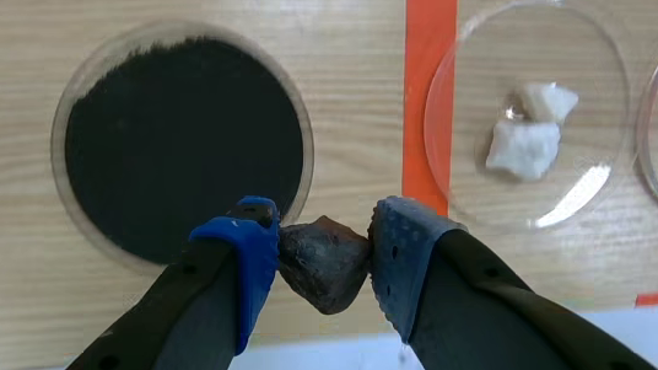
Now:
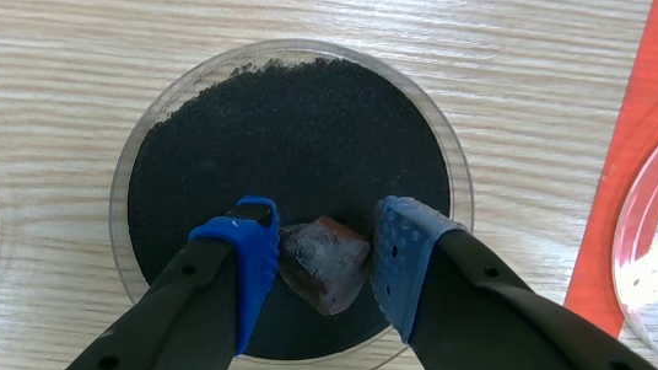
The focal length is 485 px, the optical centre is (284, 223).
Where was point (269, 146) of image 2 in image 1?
[162, 104]
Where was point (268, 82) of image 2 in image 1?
[154, 59]
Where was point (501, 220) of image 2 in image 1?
[341, 138]
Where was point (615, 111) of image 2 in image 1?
[402, 49]
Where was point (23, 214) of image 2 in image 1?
out of view
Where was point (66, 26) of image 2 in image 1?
[3, 36]
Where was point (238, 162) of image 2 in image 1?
[142, 119]
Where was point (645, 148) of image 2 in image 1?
[429, 73]
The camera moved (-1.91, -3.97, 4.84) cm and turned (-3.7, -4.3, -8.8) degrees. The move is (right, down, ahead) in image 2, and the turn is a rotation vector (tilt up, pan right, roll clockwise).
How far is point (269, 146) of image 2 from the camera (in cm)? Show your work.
Match in image 1: (162, 104)
Lens distortion: small
Without the rotation = (162, 104) rotated by (3.7, 4.3, 8.8) degrees = (220, 58)
Shift in y = 58 - 146 = -88 px
Pixels from centre = 58 - 223 = -165 px
Depth = (focal length × move down - pixels from centre × move ahead) / shift = (485 × (-3.97) - (-165) × 4.84) / (-88) = (-1925.45 - (-798.6)) / (-88) = -1126.85 / (-88) = 12.8 cm
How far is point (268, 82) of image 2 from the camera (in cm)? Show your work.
Match in image 1: (154, 59)
Lens distortion: small
Without the rotation = (154, 59) rotated by (3.7, 4.3, 8.8) degrees = (218, 11)
Shift in y = 11 - 82 = -71 px
Pixels from centre = 11 - 223 = -212 px
Depth = (focal length × move down - pixels from centre × move ahead) / shift = (485 × (-3.97) - (-212) × 4.84) / (-71) = (-1925.45 - (-1026.08)) / (-71) = -899.37 / (-71) = 12.7 cm
